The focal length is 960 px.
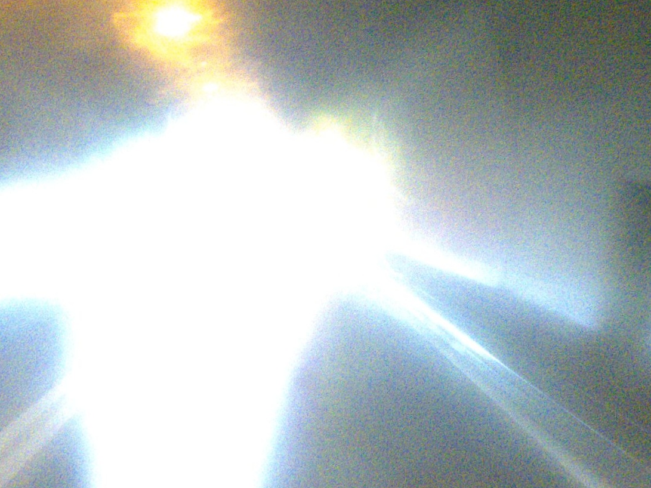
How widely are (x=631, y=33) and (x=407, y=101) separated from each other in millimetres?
64779

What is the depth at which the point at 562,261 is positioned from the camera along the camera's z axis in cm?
1215

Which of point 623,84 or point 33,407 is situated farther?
point 623,84

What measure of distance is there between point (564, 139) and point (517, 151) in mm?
2358

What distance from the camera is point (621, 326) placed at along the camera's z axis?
10165mm

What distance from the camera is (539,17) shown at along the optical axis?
485 inches

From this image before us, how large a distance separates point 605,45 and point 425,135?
63915mm

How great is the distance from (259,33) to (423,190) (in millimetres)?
16916

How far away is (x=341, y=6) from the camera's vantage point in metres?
72.5

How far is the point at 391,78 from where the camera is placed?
73.3 meters

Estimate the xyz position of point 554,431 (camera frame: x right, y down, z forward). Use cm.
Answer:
(155, 121, 664)

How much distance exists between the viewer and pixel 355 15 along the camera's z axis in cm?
7255

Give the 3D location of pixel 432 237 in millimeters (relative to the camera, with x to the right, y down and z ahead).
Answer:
(8159, -466, 74079)

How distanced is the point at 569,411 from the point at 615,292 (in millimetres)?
3700

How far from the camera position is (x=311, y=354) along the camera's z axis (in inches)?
2913

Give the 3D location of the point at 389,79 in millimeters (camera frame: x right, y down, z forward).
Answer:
(4903, -12045, 73366)

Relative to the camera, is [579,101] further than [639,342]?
Yes

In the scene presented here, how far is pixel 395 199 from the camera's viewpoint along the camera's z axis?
244ft

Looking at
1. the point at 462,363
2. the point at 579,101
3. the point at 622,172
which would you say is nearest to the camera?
the point at 462,363

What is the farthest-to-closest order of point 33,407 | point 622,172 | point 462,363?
1. point 622,172
2. point 462,363
3. point 33,407

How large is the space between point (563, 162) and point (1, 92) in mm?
15320

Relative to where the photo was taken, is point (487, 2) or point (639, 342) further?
point (487, 2)

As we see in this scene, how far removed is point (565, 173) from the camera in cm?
1219
